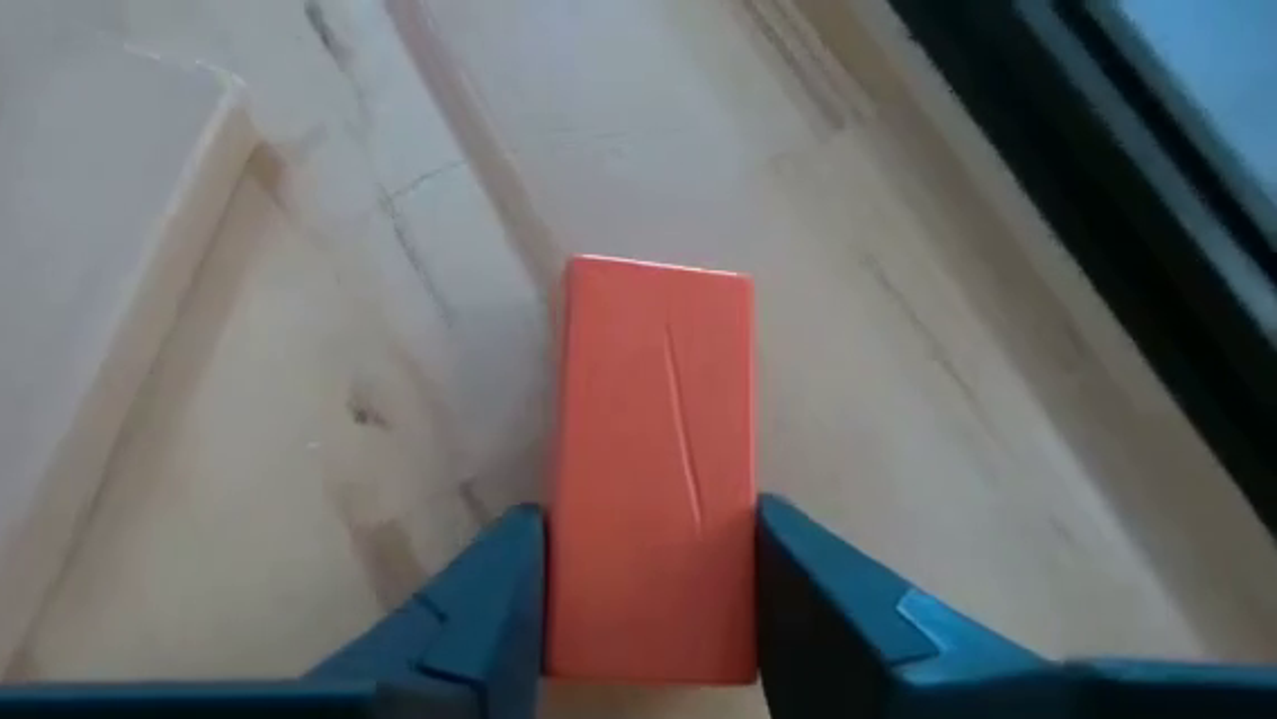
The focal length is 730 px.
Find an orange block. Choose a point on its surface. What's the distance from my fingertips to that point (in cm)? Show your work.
Where the fingertips would meet: pixel (641, 532), depth ~ 10.9 cm
Orange block: pixel (654, 476), depth ~ 9.7 cm
Ahead = object depth - fingertip depth = 9.7 - 10.9 = -1.2 cm
Right of the fingertips ~ 0.0 cm
Down from the fingertips ~ -0.9 cm
Total distance = sqrt(ahead**2 + right**2 + down**2) = sqrt((-1.2)**2 + 0.0**2 + (-0.9)**2) = 1.5 cm
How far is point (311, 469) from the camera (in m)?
0.106
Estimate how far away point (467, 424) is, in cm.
11.1
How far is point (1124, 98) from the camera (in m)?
0.137
